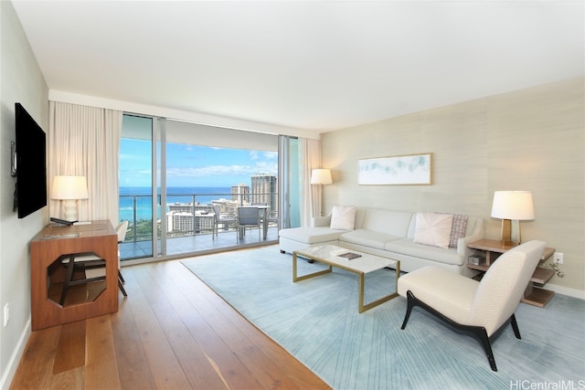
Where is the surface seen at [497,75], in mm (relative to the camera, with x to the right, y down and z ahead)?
(2199, -1283, 2916)

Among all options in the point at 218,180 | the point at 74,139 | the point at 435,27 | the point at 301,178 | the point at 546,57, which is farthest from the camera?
the point at 218,180

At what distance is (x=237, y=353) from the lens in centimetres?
199

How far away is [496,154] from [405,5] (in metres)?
2.68

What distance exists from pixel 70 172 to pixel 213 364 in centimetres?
324

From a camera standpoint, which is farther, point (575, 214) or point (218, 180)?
point (218, 180)

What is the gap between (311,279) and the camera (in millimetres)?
3492

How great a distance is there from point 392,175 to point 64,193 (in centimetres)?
469

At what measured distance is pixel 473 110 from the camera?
3.74 m

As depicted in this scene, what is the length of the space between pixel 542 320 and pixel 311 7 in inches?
130

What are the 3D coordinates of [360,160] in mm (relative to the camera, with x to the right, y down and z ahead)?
(1328, -678, 5309)

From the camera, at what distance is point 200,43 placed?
229cm

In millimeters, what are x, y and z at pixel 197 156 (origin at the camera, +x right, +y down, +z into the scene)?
(-3365, -1366, 9680)

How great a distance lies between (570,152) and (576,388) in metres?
2.50

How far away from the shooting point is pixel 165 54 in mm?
2479

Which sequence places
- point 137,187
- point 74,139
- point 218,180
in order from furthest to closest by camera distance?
point 218,180 > point 137,187 > point 74,139

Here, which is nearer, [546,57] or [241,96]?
[546,57]

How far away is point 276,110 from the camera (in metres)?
4.35

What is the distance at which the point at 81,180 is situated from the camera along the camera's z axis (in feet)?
10.9

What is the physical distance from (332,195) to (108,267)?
171 inches

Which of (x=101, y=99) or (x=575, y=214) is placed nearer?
(x=575, y=214)

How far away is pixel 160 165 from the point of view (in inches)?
172

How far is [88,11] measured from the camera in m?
1.90
